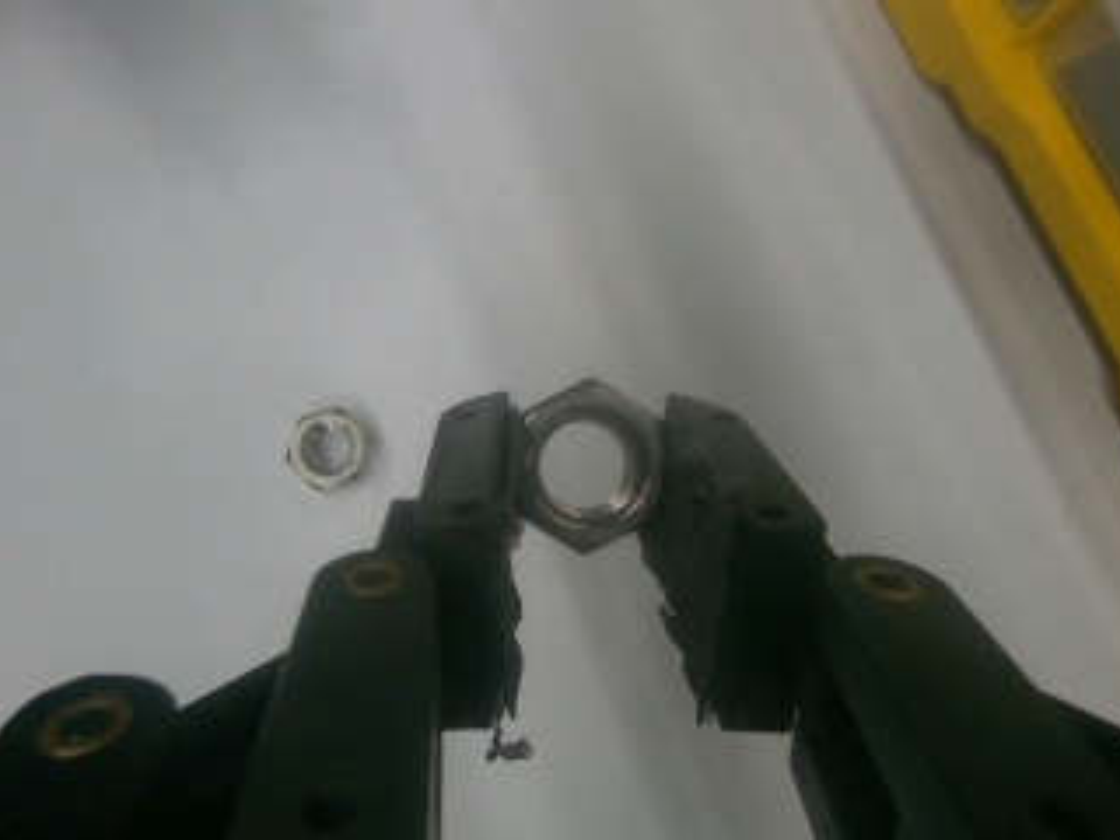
If a detector's box slid from the larger nut at x=586, y=519 onto the smaller nut at x=327, y=439 by mistake, did it slide right or left?
=> left
Which of the smaller nut at x=327, y=439 or the larger nut at x=586, y=519 could a straight wire from the camera reach only using the longer length?
=> the smaller nut
From the camera's view, the larger nut at x=586, y=519 is not on which side of the smaller nut at x=327, y=439: left or right?
=> left
If an editor dragged the two together until they overlapped, respecting occlusion by depth, which of the larger nut at x=586, y=519 or the smaller nut at x=327, y=439 would stay fully visible?
=> the larger nut
